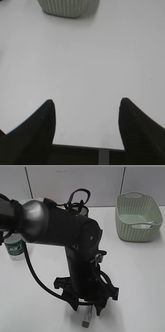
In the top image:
Centering the claw on the basket at (65, 7) means moving it 2.0 inches left and 2.1 inches up.
The forward offset of the basket at (65, 7) from the gripper's fingertips along the tool axis is 15.0 inches.
